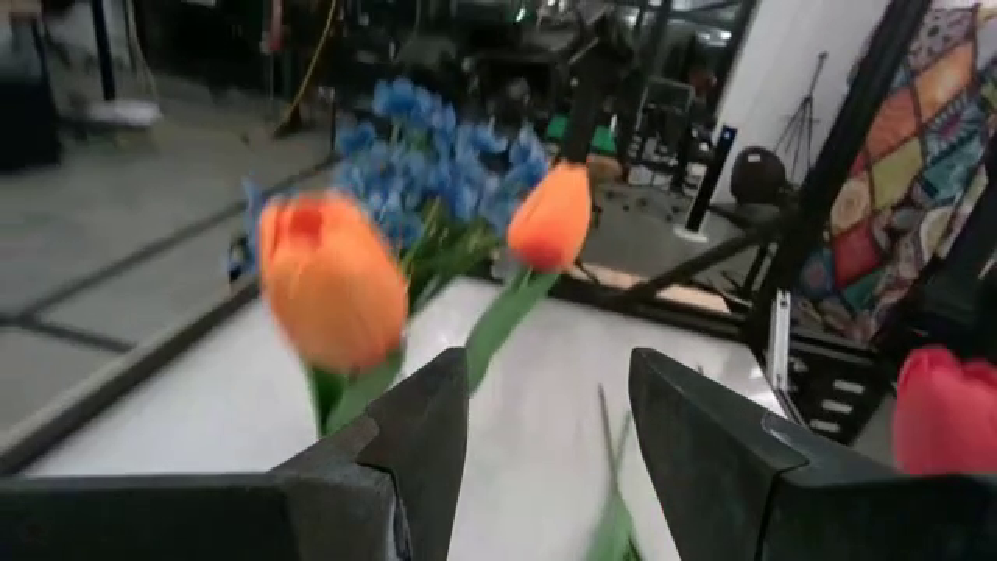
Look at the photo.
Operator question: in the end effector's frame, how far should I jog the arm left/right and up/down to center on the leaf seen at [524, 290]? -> Move 0.1 inches to the left and 1.0 inches down.
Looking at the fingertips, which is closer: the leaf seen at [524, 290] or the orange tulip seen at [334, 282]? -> Go with the orange tulip.
